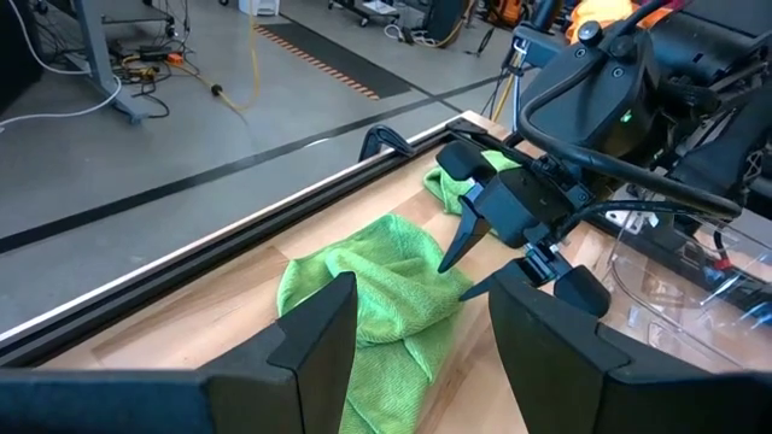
jaw alignment to the green towel near (375, 289): Left: 2 cm; down: 12 cm.
